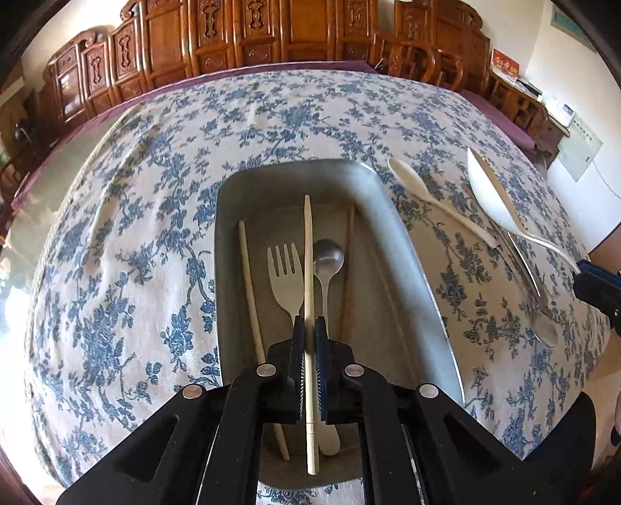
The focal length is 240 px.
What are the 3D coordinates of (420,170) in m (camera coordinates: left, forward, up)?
(-0.140, 0.265, 0.119)

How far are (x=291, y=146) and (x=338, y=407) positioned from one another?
0.287 metres

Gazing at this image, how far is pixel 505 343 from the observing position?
16.2cm

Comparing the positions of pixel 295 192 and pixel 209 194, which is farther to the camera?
pixel 209 194

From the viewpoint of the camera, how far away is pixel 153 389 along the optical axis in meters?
0.136

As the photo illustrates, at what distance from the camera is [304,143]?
0.908ft

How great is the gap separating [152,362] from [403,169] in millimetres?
312

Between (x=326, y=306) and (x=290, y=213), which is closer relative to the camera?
(x=326, y=306)

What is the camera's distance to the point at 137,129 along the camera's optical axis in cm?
32.2

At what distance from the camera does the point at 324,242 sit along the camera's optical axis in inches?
7.90

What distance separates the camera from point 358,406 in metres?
0.066

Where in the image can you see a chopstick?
[308,272]

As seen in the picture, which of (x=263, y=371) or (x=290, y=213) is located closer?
(x=263, y=371)

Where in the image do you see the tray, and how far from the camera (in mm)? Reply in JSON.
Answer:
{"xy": [408, 248], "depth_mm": 146}

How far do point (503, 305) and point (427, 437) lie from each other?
0.213 m

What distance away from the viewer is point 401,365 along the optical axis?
0.157 metres

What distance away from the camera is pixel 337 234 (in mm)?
207

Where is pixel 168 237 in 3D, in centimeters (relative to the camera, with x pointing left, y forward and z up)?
(13.8, 20.2, 2.6)

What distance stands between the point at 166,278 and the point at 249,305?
8.5 cm
